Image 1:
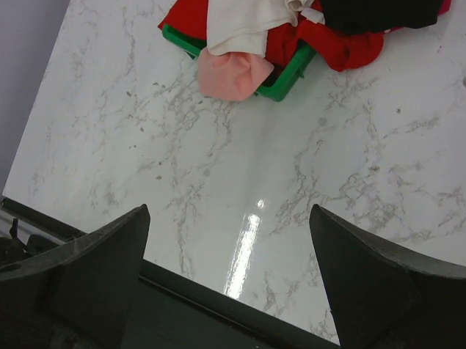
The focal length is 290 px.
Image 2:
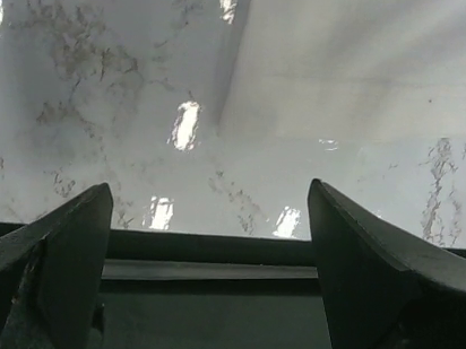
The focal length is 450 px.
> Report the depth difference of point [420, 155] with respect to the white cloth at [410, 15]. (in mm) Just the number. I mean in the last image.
44
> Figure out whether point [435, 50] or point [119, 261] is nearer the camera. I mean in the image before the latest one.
point [119, 261]
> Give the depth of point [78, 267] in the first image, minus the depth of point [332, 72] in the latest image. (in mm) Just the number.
-85
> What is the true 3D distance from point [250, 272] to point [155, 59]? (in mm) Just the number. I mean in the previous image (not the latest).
430
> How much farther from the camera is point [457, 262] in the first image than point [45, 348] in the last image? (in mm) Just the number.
232
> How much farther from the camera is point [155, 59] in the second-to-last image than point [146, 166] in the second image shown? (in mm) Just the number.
387
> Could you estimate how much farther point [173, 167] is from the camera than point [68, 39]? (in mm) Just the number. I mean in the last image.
39
